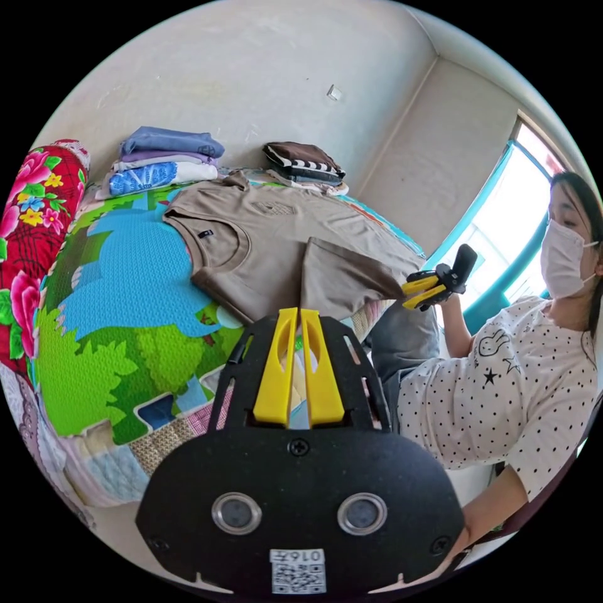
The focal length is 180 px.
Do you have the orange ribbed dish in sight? no
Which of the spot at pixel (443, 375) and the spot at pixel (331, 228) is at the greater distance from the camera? spot at pixel (331, 228)
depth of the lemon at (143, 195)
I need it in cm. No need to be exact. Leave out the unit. no lemon in this image
